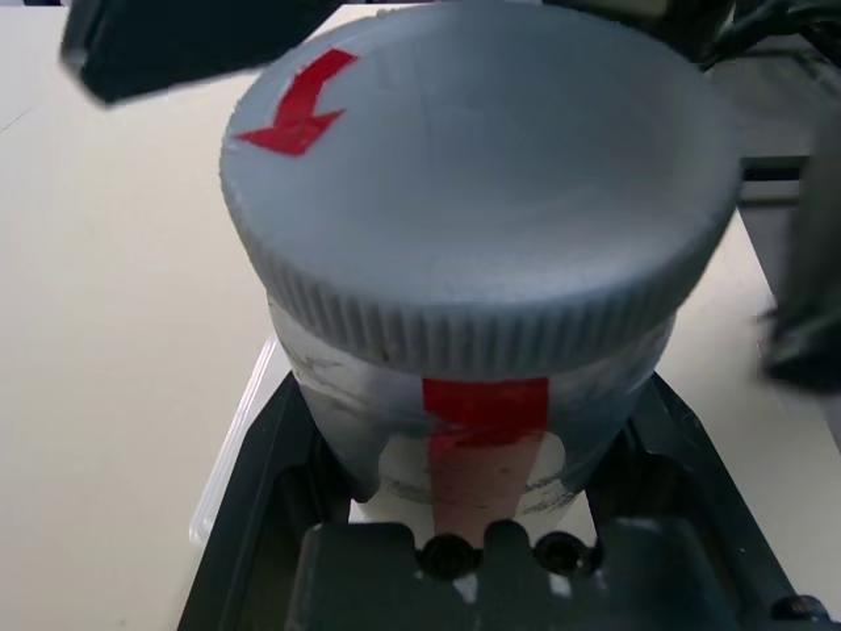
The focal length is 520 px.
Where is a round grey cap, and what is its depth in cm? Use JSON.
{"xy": [506, 200], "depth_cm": 5.4}
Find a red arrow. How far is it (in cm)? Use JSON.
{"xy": [296, 128], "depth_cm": 6.0}
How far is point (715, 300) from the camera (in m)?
0.319
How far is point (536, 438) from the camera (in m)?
0.066
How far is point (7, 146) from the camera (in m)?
0.422
